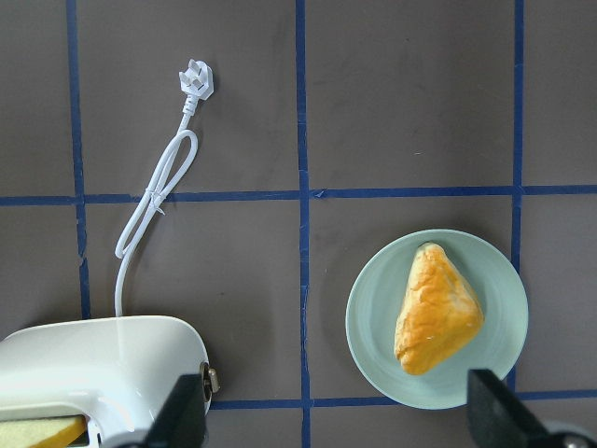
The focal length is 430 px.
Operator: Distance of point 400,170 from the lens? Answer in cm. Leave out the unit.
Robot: 47.5
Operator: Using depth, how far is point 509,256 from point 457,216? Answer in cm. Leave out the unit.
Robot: 7.6
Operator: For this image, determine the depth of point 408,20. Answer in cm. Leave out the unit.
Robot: 46.1
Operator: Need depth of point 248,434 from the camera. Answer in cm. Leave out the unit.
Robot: 49.6
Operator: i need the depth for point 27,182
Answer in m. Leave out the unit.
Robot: 0.469
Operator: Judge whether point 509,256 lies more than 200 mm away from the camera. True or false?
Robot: true
